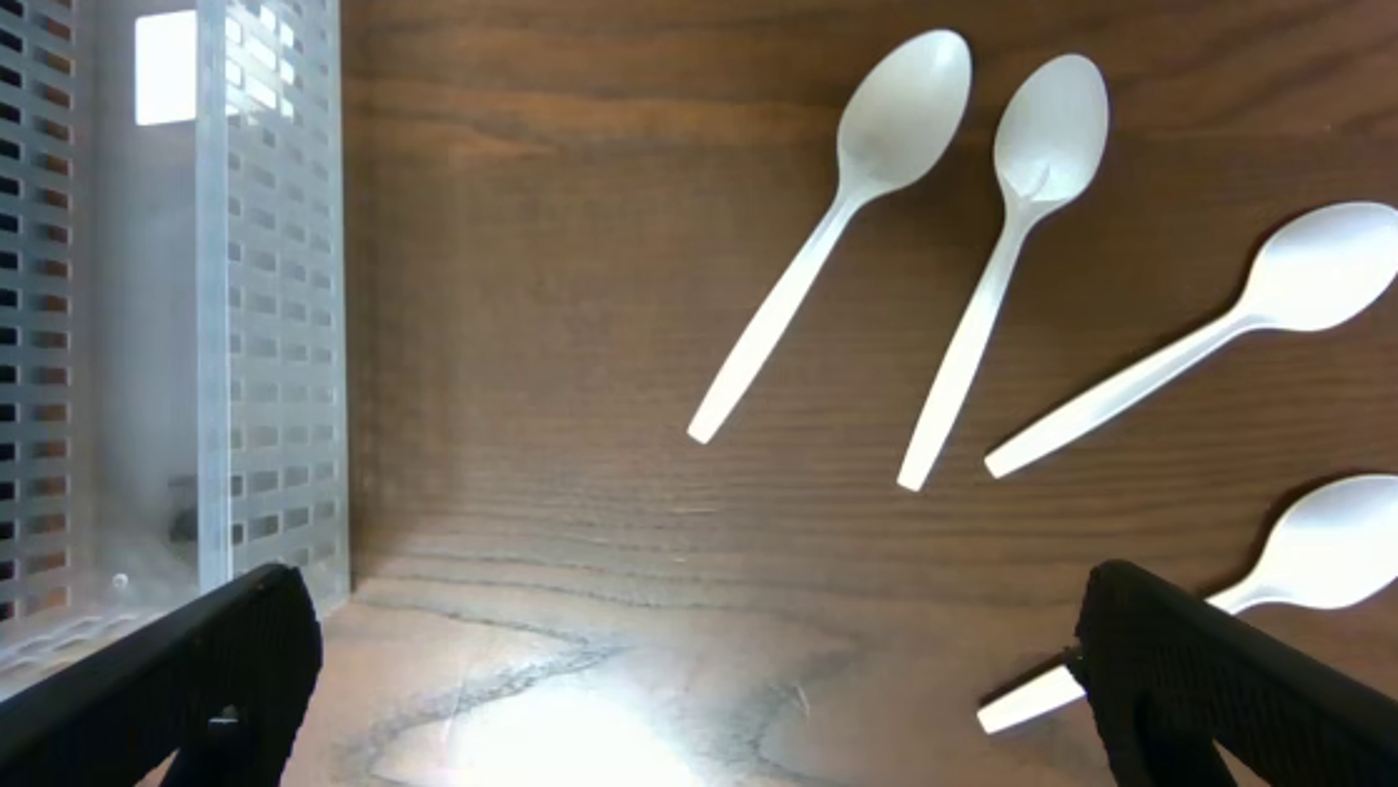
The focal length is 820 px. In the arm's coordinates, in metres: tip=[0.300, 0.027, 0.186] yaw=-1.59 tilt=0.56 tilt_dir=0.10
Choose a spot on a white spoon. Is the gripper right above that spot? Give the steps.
White spoon: pixel (908, 101)
Spot straight below the gripper: (727, 500)
Error right in the picture ≈ 0.064 m
Error up in the picture ≈ 0.139 m
Picture right, in the arm's axes = (cos(yaw), sin(yaw)) = (cos(-1.59), sin(-1.59)) = (-0.019, -1.000)
Picture up, in the arm's axes = (-sin(yaw), cos(yaw)) = (1.000, -0.019)
Move = error right × picture right + error up × picture up = 0.064 × (-0.019, -1.000) + 0.139 × (1.000, -0.019) = (0.138, -0.067) m
Goal = tip + move = (0.300, 0.027) + (0.138, -0.067) = (0.438, -0.040) m
Distance to move = √(0.138² + (-0.067)²) = 0.153 m
Lined up (within 0.02 m)? 0.153 ≥ 0.02, so no
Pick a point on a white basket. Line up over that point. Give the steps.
White basket: pixel (119, 444)
Spot straight below the gripper: (727, 500)
Error right in the picture ≈ -0.228 m
Error up in the picture ≈ 0.019 m
Picture right, in the arm's axes = (cos(yaw), sin(yaw)) = (cos(-1.59), sin(-1.59)) = (-0.019, -1.000)
Picture up, in the arm's axes = (-sin(yaw), cos(yaw)) = (1.000, -0.019)
Move = error right × picture right + error up × picture up = -0.228 × (-0.019, -1.000) + 0.019 × (1.000, -0.019) = (0.023, 0.228) m
Goal = tip + move = (0.300, 0.027) + (0.023, 0.228) = (0.323, 0.255) m
Distance to move = √(0.023² + 0.228²) = 0.229 m
Lined up to begin with (within 0.02 m)? 0.229 ≥ 0.02, so no
